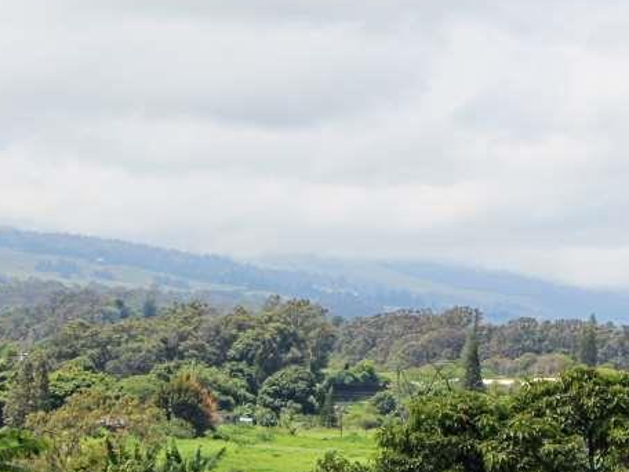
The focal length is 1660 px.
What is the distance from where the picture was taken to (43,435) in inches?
2552

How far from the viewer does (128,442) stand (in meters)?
61.5

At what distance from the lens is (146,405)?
2983 inches

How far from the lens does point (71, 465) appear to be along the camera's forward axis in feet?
153

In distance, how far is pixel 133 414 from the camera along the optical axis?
221 ft

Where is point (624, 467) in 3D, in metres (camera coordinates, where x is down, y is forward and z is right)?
(4.69, 33.59, 6.28)

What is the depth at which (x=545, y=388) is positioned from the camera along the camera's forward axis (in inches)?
1346

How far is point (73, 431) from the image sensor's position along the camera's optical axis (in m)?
64.2

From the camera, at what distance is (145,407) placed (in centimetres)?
7024

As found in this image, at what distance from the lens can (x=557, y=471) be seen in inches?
1316
